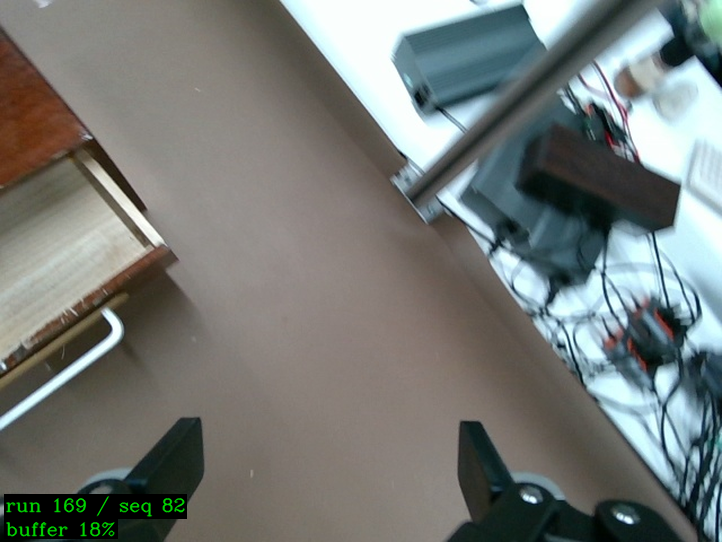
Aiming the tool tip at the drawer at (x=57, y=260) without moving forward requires 0.296 m to the left and 0.040 m up.
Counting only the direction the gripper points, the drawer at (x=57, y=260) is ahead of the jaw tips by 0.282 m.
